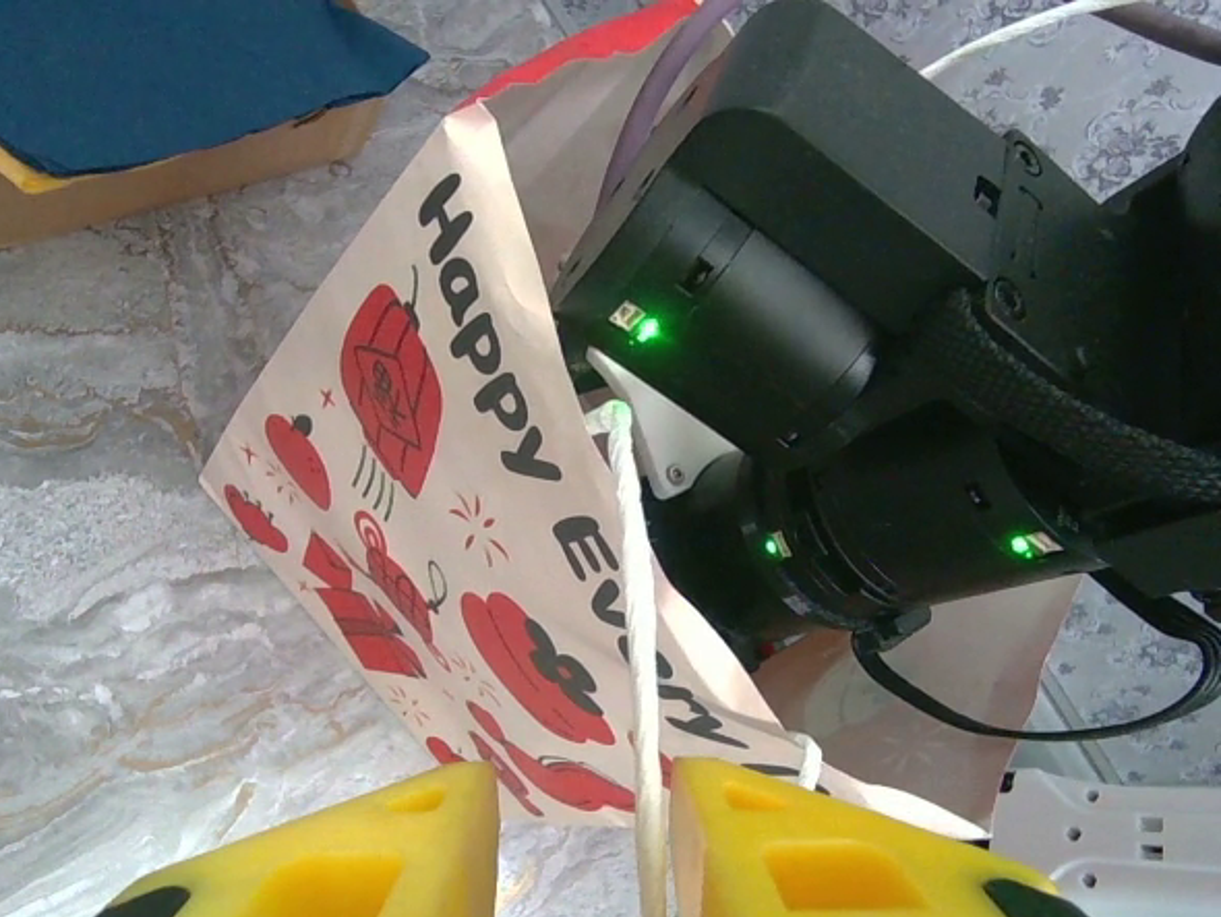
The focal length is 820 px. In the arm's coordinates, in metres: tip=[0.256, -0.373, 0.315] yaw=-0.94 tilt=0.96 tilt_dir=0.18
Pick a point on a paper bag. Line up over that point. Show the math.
Paper bag: pixel (408, 466)
Going straight down, the gripper lands at: (191, 815)
Error right in the image ≈ 0.016 m
Error up in the image ≈ 0.090 m
Image right, in the arm's axes = (cos(yaw), sin(yaw)) = (cos(-0.94), sin(-0.94)) = (0.590, -0.808)
Image up, in the arm's axes = (-sin(yaw), cos(yaw)) = (0.808, 0.590)
Move = error right × image right + error up × image up = 0.016 × (0.590, -0.808) + 0.090 × (0.808, 0.590) = (0.082, 0.040) m
New position = tip + move = (0.256, -0.373) + (0.082, 0.040) = (0.338, -0.333) m
Distance to move = √(0.082² + 0.040²) = 0.091 m
Lined up before moving (within 0.02 m)? 0.091 ≥ 0.02, so no
